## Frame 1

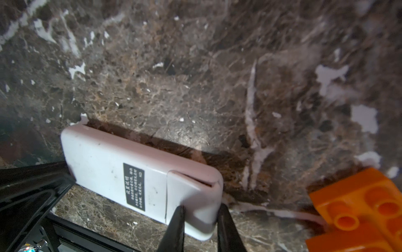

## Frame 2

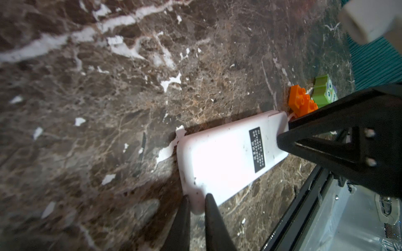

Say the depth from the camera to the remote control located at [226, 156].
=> 4.2 in
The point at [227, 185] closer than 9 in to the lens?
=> yes
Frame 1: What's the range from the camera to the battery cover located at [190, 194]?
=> 3.3 in
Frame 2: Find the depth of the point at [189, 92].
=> 4.5 in
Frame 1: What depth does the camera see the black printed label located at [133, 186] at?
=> 3.9 in
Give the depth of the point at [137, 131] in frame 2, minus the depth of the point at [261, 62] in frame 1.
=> 0.8 in
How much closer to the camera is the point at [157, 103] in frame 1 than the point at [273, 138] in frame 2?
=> 1.9 in
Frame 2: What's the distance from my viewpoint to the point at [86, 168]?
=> 3.0 in
